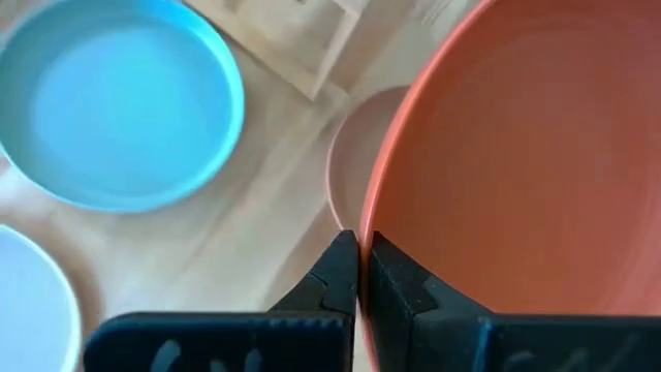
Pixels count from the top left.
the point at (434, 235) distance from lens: 12.3 centimetres
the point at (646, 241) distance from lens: 16.5 centimetres
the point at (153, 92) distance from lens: 29.2 centimetres
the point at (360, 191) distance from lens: 32.5 centimetres
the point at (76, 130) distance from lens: 27.5 centimetres
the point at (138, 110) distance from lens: 28.8 centimetres
